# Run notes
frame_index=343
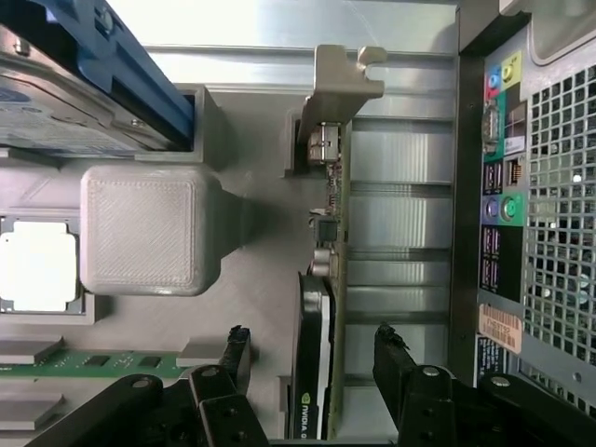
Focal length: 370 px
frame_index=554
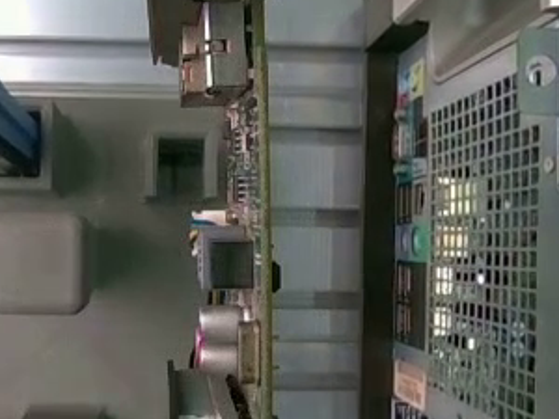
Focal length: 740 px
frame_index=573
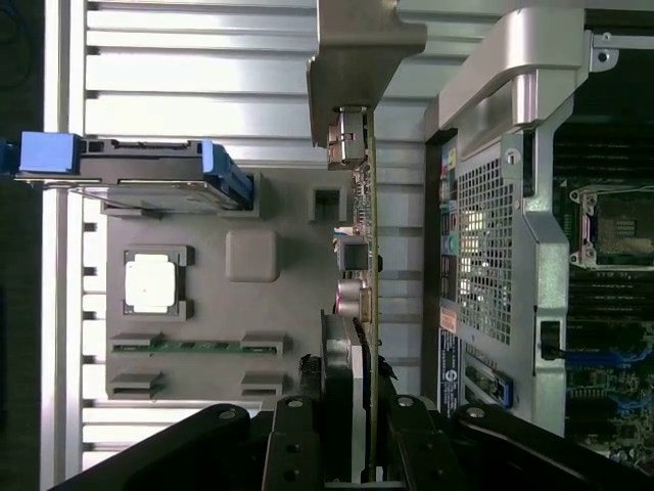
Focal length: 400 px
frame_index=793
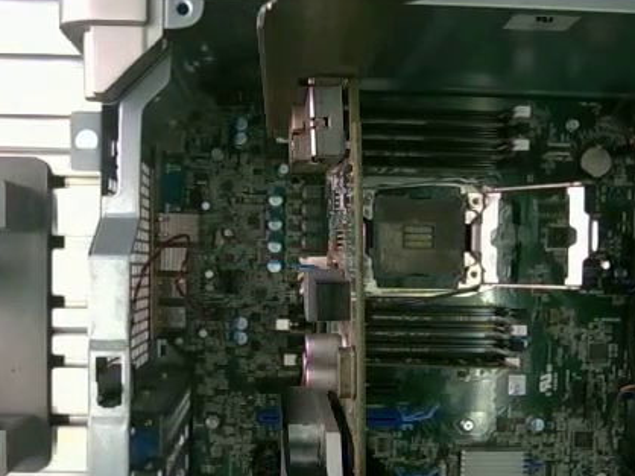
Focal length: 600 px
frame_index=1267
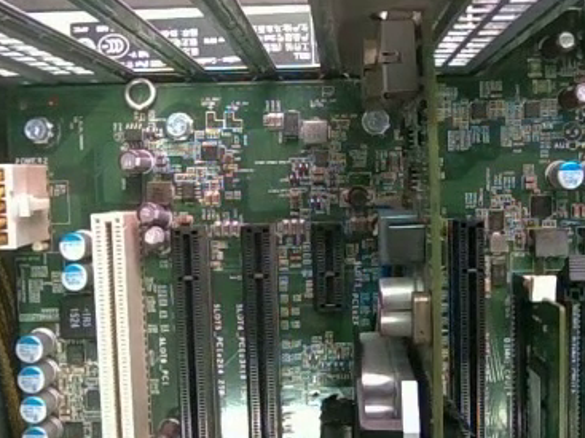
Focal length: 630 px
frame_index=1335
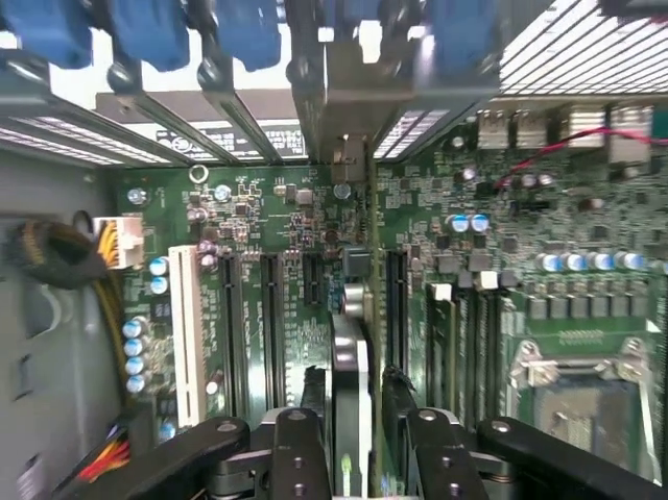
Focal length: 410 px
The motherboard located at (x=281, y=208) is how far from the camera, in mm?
About 201 mm.
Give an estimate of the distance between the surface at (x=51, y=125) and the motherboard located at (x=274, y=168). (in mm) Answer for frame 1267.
67 mm or so.
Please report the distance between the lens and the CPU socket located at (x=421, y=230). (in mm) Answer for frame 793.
Close to 385 mm.
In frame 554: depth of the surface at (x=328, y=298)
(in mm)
359 mm, roughly.
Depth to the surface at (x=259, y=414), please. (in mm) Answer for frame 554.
The surface at (x=259, y=414) sits about 124 mm away.
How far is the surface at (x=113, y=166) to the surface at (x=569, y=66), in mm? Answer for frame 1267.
It comes to 139 mm.
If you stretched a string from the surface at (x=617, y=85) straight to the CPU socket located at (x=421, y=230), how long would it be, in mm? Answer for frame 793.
About 143 mm apart.
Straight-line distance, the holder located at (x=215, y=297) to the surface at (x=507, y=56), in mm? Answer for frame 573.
It's about 282 mm.
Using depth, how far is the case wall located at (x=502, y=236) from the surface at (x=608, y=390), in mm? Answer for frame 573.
Straight line: 229 mm.
